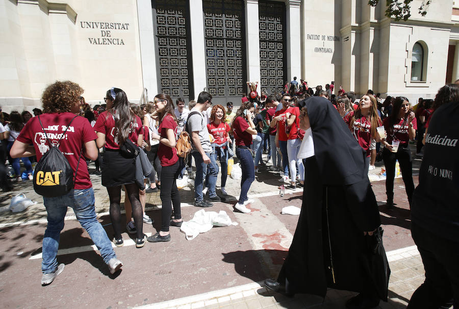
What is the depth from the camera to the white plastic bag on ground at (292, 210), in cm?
466.0
